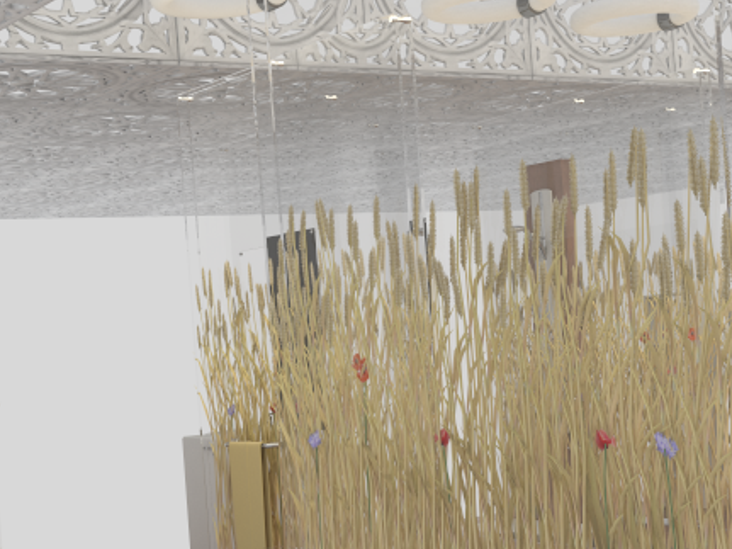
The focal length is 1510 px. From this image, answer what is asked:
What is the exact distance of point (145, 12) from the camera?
7.74 metres

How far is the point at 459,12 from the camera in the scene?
400 cm

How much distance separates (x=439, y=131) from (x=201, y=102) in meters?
3.54

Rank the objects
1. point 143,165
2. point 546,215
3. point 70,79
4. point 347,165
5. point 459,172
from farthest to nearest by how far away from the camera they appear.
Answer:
point 143,165 > point 70,79 > point 347,165 > point 459,172 > point 546,215

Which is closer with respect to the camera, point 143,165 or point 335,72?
point 335,72

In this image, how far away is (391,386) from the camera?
426 cm

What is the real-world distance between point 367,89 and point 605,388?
3.90 ft

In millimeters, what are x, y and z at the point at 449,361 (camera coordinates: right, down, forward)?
(220, 232, 4065)

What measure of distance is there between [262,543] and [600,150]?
3.83m

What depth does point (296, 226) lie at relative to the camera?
182 inches

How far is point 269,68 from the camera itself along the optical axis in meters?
4.71

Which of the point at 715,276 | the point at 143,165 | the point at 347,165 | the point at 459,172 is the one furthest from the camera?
the point at 143,165

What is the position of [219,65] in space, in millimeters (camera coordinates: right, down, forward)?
(-773, -1102, 7989)

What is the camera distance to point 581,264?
12.0ft

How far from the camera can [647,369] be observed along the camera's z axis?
351 cm

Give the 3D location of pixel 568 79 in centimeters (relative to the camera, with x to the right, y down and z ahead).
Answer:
(47, -46, 369)

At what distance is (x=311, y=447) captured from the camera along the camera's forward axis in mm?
4588

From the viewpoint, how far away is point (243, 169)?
7.15 meters

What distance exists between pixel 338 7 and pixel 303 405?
1.19 meters

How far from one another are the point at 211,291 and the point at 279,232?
278cm

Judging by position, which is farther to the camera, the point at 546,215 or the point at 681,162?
the point at 546,215

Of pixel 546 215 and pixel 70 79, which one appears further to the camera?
pixel 70 79

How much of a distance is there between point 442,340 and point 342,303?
0.46 metres
